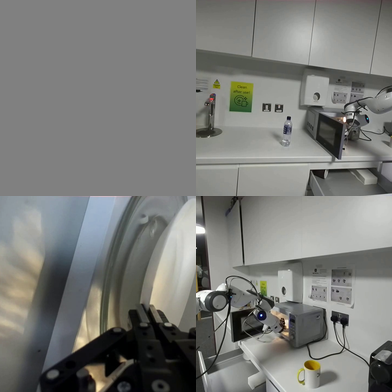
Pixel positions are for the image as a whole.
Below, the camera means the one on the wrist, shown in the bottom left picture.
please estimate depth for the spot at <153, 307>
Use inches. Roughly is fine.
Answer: 6 inches.
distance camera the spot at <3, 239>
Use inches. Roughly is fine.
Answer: 5 inches.
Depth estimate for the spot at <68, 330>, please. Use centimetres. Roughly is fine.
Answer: 16 centimetres.
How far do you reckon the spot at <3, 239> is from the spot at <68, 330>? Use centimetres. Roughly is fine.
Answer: 9 centimetres.
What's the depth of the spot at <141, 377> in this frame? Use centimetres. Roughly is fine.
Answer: 7 centimetres.
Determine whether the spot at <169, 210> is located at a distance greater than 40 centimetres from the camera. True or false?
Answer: False.
